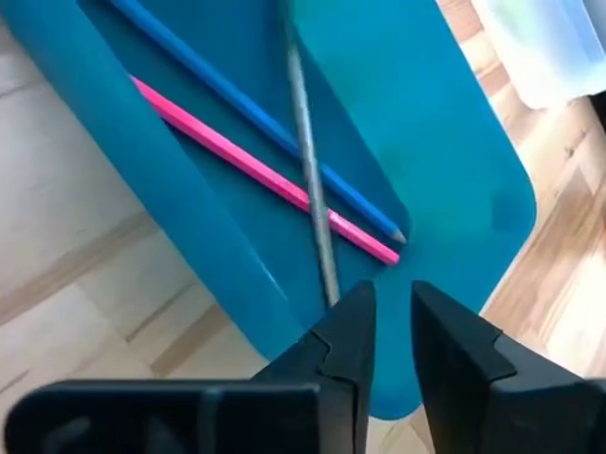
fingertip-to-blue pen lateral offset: 5.0 centimetres left
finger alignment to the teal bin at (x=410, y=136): 1.4 centimetres right, then 2.9 centimetres up
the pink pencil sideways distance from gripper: 8.1 centimetres left
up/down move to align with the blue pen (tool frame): 3.5 centimetres up
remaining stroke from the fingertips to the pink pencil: 6.4 centimetres
